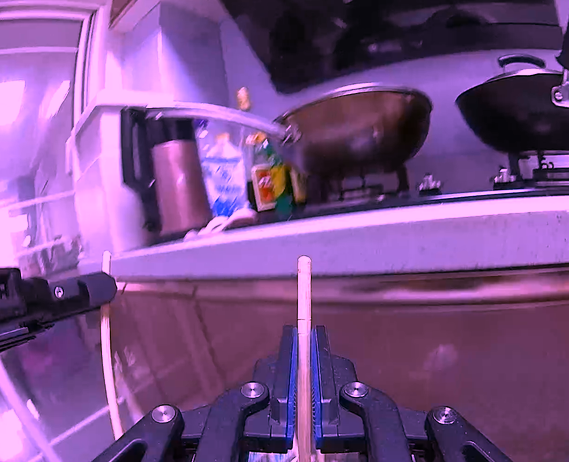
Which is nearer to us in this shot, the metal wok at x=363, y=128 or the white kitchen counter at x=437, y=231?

the white kitchen counter

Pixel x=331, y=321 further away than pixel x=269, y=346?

no

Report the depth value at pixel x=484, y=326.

19.0 cm

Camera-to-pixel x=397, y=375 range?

24.3 cm

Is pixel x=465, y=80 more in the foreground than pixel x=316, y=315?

no

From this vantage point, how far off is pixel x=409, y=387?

23.8 cm

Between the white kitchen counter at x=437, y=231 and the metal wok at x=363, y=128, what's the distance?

27.4 cm

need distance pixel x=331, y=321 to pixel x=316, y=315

1.6 cm

